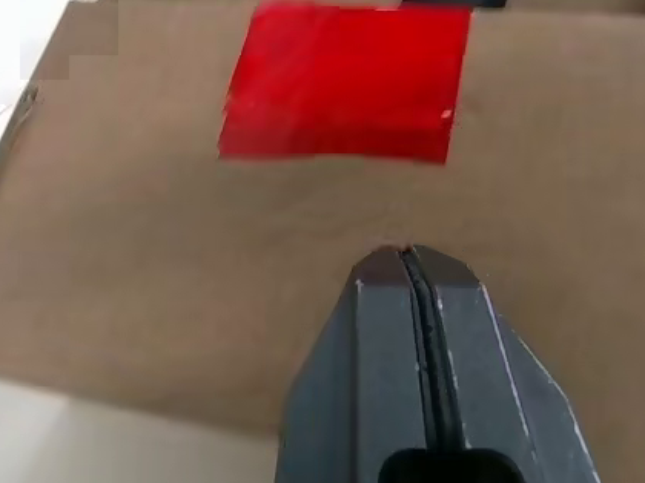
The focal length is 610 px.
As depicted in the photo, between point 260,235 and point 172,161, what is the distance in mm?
28

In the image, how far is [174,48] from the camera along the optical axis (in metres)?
0.14

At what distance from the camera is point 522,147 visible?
0.11 meters

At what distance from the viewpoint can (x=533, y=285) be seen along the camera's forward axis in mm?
102

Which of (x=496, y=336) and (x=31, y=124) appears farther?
(x=31, y=124)

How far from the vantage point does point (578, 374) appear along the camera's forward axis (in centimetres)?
9.6

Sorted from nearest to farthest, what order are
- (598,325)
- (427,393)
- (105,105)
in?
(427,393), (598,325), (105,105)

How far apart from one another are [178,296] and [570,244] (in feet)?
0.23

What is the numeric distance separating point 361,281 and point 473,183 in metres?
0.04

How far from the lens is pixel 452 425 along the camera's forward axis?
0.194 ft

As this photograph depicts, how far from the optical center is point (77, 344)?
0.375 feet

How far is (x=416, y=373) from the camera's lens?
63 millimetres

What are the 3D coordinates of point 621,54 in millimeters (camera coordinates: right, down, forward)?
(60, -38, 116)

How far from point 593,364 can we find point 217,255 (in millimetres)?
69

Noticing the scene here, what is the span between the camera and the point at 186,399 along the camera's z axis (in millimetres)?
105

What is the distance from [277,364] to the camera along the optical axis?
0.10 m

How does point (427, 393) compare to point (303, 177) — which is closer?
point (427, 393)

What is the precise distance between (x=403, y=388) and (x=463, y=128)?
6.8 centimetres

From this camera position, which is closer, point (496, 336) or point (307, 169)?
point (496, 336)

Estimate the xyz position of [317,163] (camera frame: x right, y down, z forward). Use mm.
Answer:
(-1, -15, 119)

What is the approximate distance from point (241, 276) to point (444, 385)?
5.8 centimetres

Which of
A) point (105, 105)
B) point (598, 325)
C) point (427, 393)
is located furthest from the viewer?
point (105, 105)

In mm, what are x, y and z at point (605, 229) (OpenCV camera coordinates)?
(51, -2, 105)
